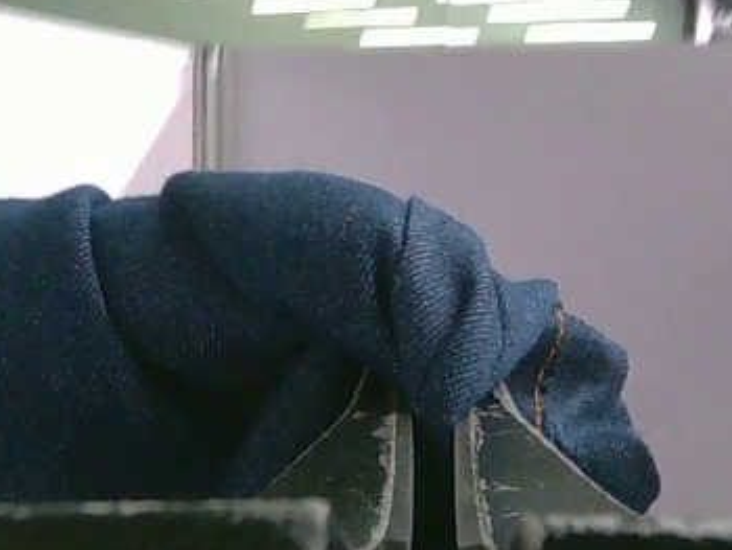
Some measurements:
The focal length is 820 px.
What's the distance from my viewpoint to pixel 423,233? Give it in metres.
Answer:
0.115 m.
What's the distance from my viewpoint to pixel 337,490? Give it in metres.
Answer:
0.085 m.
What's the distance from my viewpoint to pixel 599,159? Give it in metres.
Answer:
0.646 m.
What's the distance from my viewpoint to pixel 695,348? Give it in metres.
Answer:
0.608 m.
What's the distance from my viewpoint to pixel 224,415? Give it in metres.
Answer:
0.131 m.
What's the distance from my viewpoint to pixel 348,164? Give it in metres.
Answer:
0.767 m.
